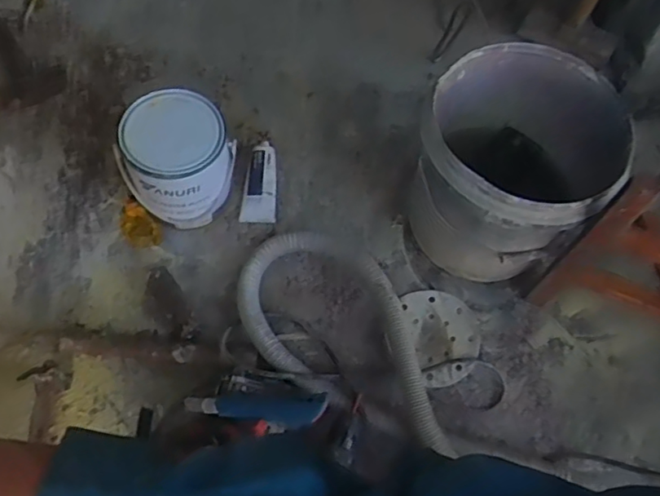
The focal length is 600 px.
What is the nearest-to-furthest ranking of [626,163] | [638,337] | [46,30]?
[626,163]
[638,337]
[46,30]

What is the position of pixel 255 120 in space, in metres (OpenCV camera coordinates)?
(-0.134, -0.229, 1.087)

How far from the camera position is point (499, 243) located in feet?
2.668

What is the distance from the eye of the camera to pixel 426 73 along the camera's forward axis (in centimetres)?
112.7

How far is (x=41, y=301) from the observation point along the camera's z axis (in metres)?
0.896

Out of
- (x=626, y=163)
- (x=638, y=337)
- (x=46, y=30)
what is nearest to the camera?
(x=626, y=163)

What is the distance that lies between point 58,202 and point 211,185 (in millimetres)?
271

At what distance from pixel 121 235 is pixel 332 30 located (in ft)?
1.948

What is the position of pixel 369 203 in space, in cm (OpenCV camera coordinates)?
(6.6, -7.4, 100.7)

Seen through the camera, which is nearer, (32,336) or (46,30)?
(32,336)

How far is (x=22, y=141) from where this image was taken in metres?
1.018

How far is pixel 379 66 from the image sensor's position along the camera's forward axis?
1148 millimetres

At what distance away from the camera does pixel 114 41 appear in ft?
3.715

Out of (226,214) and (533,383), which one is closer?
(533,383)

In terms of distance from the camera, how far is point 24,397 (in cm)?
83.9

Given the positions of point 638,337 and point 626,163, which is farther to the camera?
point 638,337

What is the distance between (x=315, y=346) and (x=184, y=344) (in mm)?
187

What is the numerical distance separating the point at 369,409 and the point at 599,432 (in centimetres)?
34.1

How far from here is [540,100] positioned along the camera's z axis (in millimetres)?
905

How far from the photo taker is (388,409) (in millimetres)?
841

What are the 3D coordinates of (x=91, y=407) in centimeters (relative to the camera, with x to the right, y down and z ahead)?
(-32.6, 21.8, 82.9)

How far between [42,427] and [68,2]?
0.825m

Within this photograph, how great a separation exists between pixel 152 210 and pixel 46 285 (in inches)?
7.60
